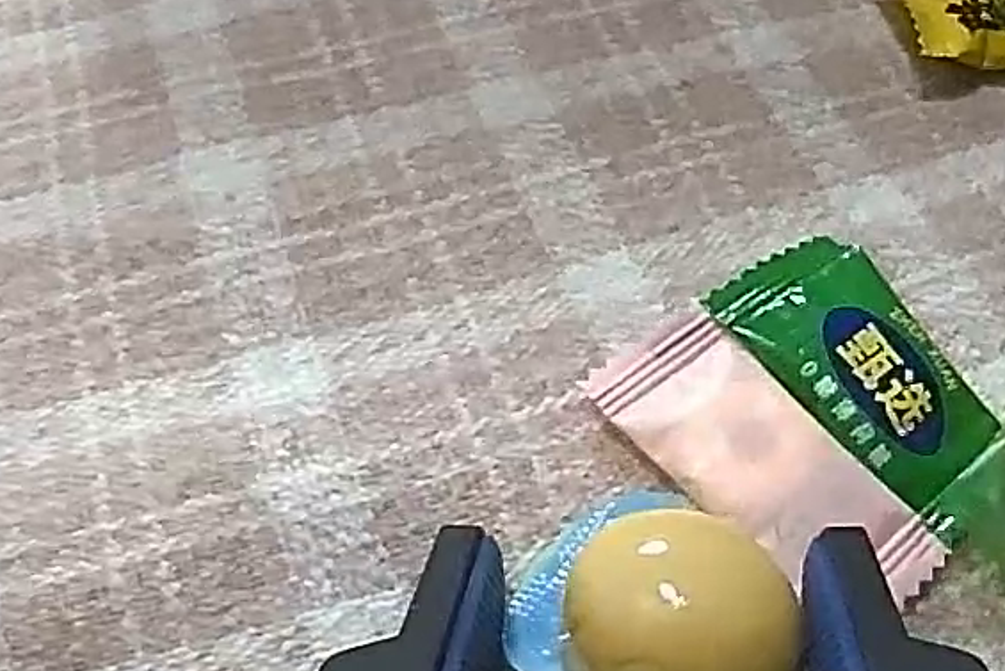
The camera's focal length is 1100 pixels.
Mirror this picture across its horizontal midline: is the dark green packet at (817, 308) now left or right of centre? right
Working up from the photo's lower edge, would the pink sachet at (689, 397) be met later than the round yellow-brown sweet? yes
